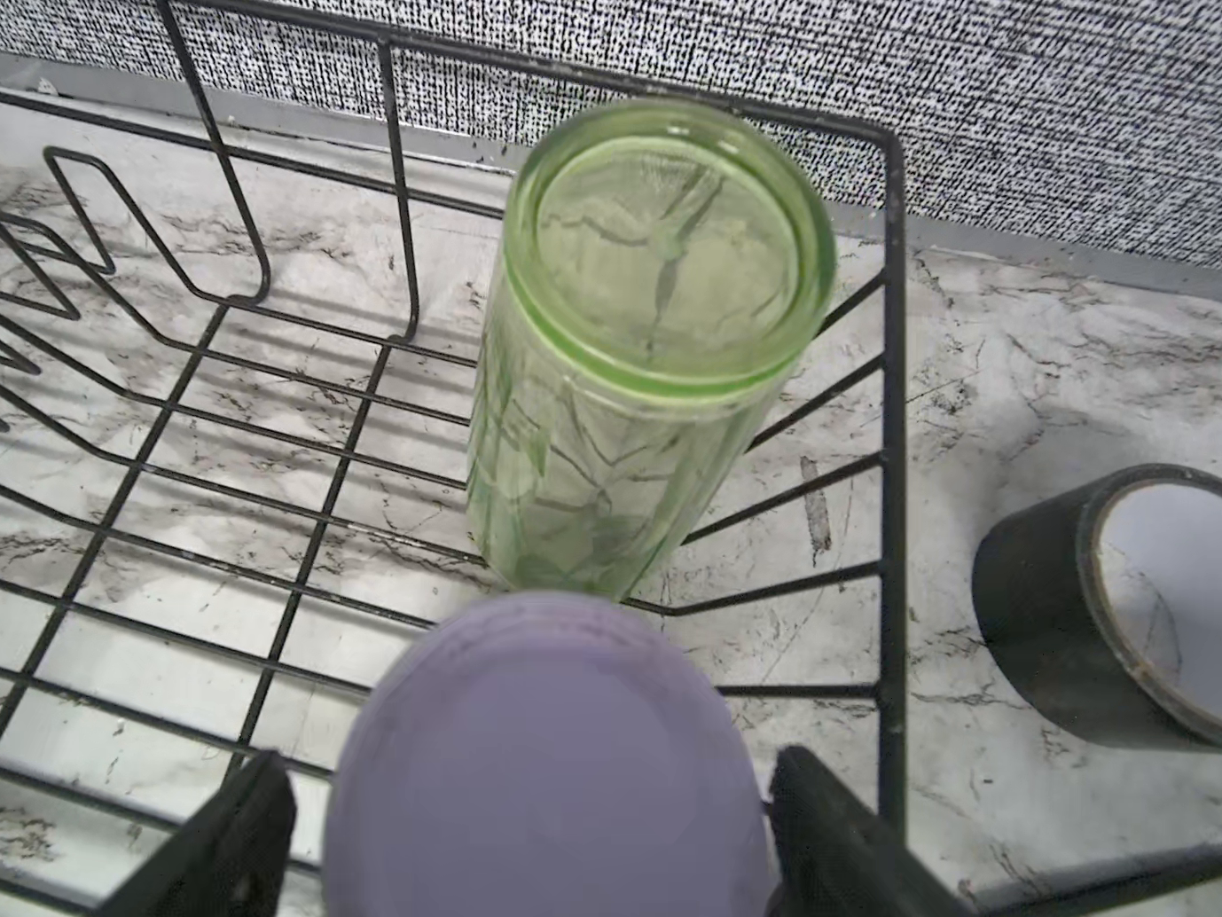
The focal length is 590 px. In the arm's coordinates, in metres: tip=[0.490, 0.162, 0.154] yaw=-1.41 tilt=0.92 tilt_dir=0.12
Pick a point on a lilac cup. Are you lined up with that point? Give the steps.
Lilac cup: at (542, 857)
Where the gripper would land if lowered straight down: (536, 792)
Offset right in the picture ≈ 0.000 m
Offset up in the picture ≈ -0.006 m
Picture right, in the arm's axes = (cos(yaw), sin(yaw)) = (cos(-1.41), sin(-1.41)) = (0.160, -0.987)
Picture up, in the arm's axes = (-sin(yaw), cos(yaw)) = (0.987, 0.160)
Move = offset right · picture right + offset up · picture up = 0.000 · (0.160, -0.987) + (-0.006) · (0.987, 0.160) = (-0.006, -0.001) m
Goal = tip + move = (0.490, 0.162) + (-0.006, -0.001) = (0.484, 0.161) m
Distance to move = √((-0.006)² + (-0.001)²) = 0.006 m
Lined up (within 0.02 m)? 0.006 < 0.02, so yes
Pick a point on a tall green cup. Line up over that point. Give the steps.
Tall green cup: at (632, 351)
Where the gripper would land if lowered straight down: (536, 792)
Offset right in the picture ≈ 0.014 m
Offset up in the picture ≈ 0.060 m
Picture right, in the arm's axes = (cos(yaw), sin(yaw)) = (cos(-1.41), sin(-1.41)) = (0.160, -0.987)
Picture up, in the arm's axes = (-sin(yaw), cos(yaw)) = (0.987, 0.160)
Move = offset right · picture right + offset up · picture up = 0.014 · (0.160, -0.987) + 0.060 · (0.987, 0.160) = (0.061, -0.004) m
Goal = tip + move = (0.490, 0.162) + (0.061, -0.004) = (0.551, 0.158) m
Distance to move = √(0.061² + (-0.004)²) = 0.061 m
Lined up already (within 0.02 m)? 0.061 ≥ 0.02, so no
